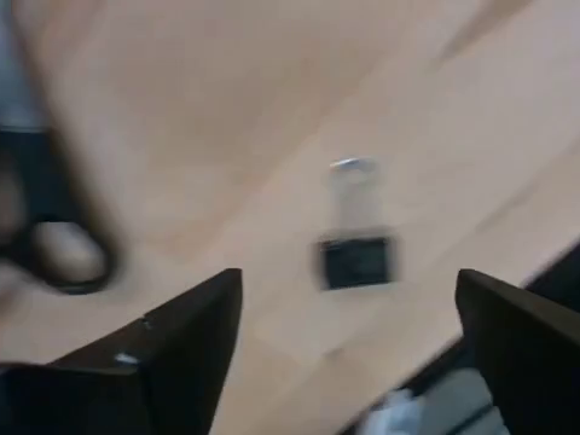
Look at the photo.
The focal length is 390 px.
Say how far the small black binder clip at pixel x=358, y=242 is from the black-handled scissors at pixel x=38, y=230. I need it in centimeters. Use a full sentence. -> Between the small black binder clip at pixel x=358, y=242 and the black-handled scissors at pixel x=38, y=230, the distance is 12.5 cm.
between the black-handled scissors at pixel x=38, y=230 and point x=554, y=417 which is further from camera
Use a full sentence. -> Measured from the camera, the farther of the black-handled scissors at pixel x=38, y=230 and point x=554, y=417 is the black-handled scissors at pixel x=38, y=230.
how much further is the small black binder clip at pixel x=358, y=242 than point x=162, y=152 from the cam
I need it in centimeters. Use a full sentence. -> Compared with point x=162, y=152, the small black binder clip at pixel x=358, y=242 is farther from the lens by 2.3 cm.
depth of point x=543, y=127
I need it in centimeters. Use a full sentence. -> The estimated depth of point x=543, y=127 from the camera is 16.0 cm.
Distance from camera to point x=431, y=196: does it exceed 40 cm? Yes or no? -> No
Please compute the straight-line distance between point x=162, y=152 and point x=435, y=197. I need it in centimeters. Use a full sentence. -> Going straight from point x=162, y=152 to point x=435, y=197 covers 11.5 cm.
What is the distance between the camera and point x=210, y=222, in centimeters? Use a full sentence. -> The depth of point x=210, y=222 is 16.5 cm.
What is the depth value of point x=435, y=197, in centimeters? Use a full sentence. -> From where the picture was taken, point x=435, y=197 is about 17.1 cm away.
